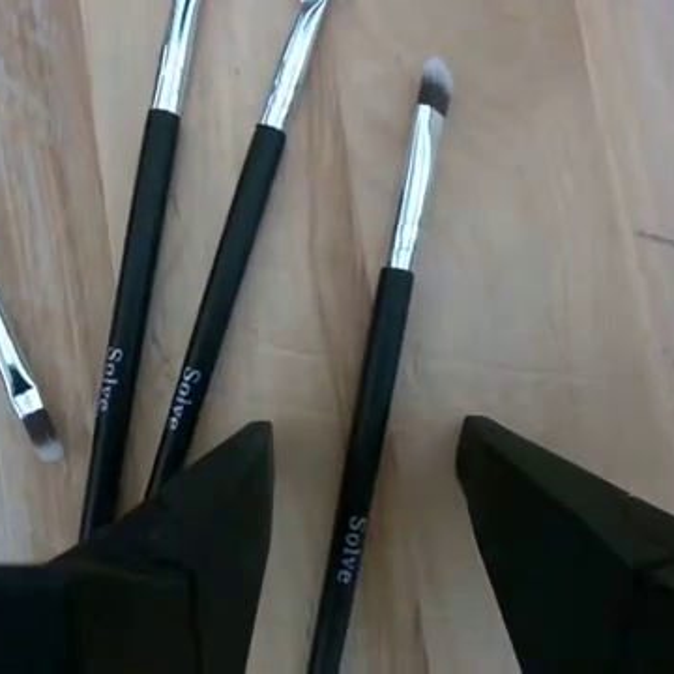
Test item: indicate whether the handle located at 263,156 is located left or right of the gripper.
left

What distance separates the handle located at 263,156 from the camera in centimeters?
11 cm

